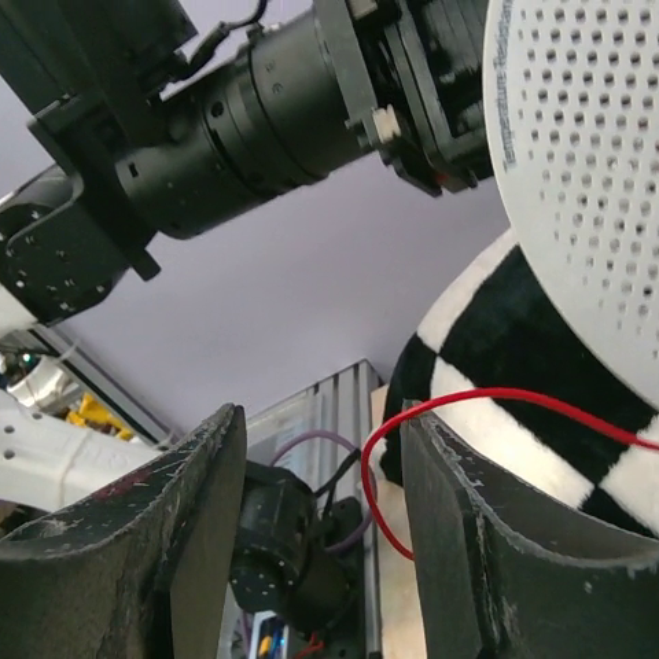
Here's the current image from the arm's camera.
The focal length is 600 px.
Operator: How far does the black-and-white cloth at pixel 494,339 sit from the gripper fingertips? Use a full sentence.
Robot: Measured at the fingertips, my distance to the black-and-white cloth at pixel 494,339 is 221 mm.
